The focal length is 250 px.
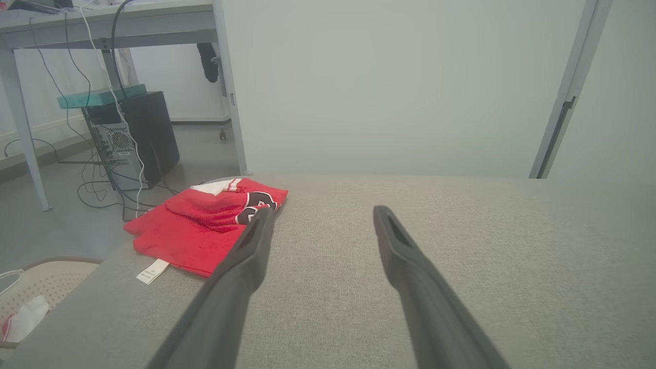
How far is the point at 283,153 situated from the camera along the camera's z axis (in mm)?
868

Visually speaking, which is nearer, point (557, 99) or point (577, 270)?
point (577, 270)

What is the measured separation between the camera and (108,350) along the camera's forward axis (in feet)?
0.724

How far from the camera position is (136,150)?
1241mm

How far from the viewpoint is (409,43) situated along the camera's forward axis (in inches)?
27.33

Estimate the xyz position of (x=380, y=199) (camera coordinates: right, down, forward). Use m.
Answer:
(0.088, 0.032, 0.421)

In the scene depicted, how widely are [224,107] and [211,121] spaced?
24.5 centimetres

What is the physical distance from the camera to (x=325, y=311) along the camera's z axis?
0.242 m

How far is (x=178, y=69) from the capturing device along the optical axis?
2318 millimetres

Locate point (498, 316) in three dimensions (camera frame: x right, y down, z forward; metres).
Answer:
(0.158, 0.126, 0.229)

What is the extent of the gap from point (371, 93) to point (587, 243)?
1.955 ft

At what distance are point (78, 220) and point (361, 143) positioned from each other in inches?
53.91

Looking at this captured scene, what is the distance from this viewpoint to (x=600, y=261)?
0.908 feet

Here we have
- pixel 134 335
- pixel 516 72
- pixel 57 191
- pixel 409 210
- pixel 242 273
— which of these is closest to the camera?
pixel 242 273

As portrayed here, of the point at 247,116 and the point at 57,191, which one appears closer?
the point at 247,116

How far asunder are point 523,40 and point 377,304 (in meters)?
0.815

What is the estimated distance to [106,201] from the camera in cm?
130.4
